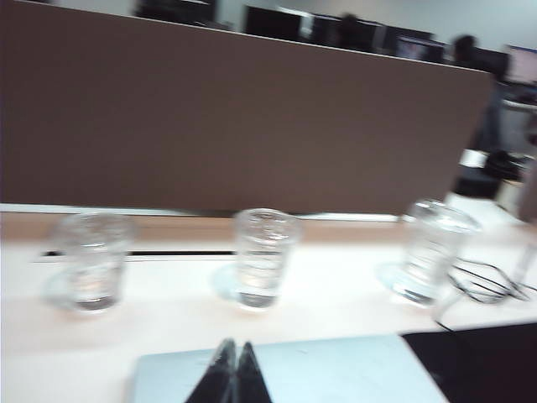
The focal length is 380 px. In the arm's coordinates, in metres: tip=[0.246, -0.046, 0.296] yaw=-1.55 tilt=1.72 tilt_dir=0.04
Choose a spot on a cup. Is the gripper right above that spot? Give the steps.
Cup: at (267, 232)
Where the gripper would land: below the picture
Gap right in the picture: about 0.012 m
Gap up in the picture: about 0.368 m
Picture right, in the arm's axes = (cos(yaw), sin(yaw)) = (cos(-1.55), sin(-1.55)) = (0.021, -1.000)
Picture up, in the arm's axes = (-sin(yaw), cos(yaw)) = (1.000, 0.021)
Move = gap right * picture right + gap up * picture up = 0.012 * (0.021, -1.000) + 0.368 * (1.000, 0.021) = (0.368, -0.004) m
Target = tip + move = (0.246, -0.046) + (0.368, -0.004) = (0.614, -0.050) m
Distance to move = sqrt(0.368^2 + (-0.004)^2) = 0.368 m
Lined up (within 0.02 m)? 0.368 >= 0.02, so no
